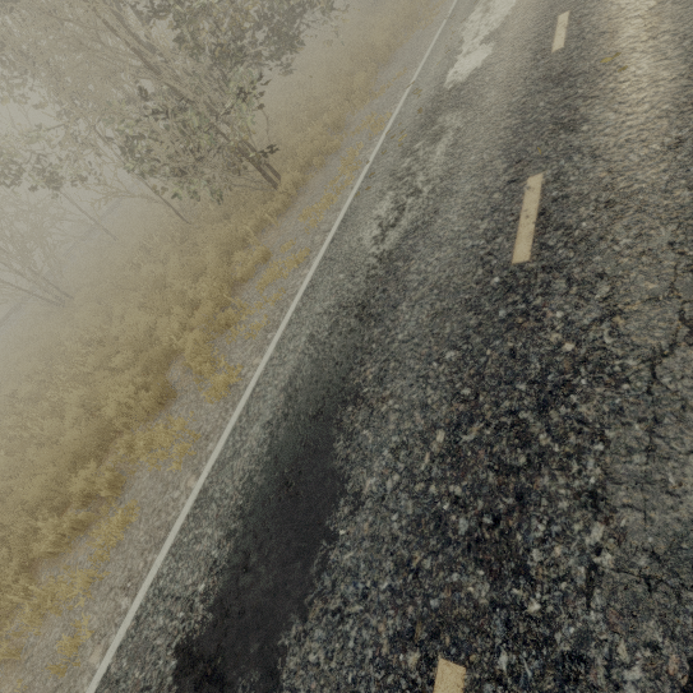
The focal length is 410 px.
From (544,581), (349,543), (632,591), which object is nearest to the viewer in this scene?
(632,591)

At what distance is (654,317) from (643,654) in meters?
2.21

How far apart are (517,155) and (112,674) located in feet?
24.4

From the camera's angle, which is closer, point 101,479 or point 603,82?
point 603,82

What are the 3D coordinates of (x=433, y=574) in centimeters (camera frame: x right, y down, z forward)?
(60, 157, 268)

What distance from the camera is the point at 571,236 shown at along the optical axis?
156 inches

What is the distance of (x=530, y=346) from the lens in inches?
135

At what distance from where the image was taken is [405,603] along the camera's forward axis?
8.77ft

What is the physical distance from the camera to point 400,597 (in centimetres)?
271

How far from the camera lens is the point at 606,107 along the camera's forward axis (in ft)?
16.3

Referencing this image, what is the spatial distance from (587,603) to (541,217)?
3.67m

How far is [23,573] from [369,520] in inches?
240

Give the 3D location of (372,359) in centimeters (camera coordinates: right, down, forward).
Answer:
(29, 15, 453)

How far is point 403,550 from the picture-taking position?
291 centimetres

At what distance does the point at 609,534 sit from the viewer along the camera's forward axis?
89.7 inches

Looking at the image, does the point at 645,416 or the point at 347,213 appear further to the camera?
the point at 347,213

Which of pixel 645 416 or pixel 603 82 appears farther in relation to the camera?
pixel 603 82

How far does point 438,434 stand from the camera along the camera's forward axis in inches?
133

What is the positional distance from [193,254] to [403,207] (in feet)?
28.1

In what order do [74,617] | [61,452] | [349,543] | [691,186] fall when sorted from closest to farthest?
[349,543] → [691,186] → [74,617] → [61,452]

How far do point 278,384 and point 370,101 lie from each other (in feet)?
34.3

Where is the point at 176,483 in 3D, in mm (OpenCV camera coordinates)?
(-2347, 1906, 5664)

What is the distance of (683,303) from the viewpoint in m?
2.92
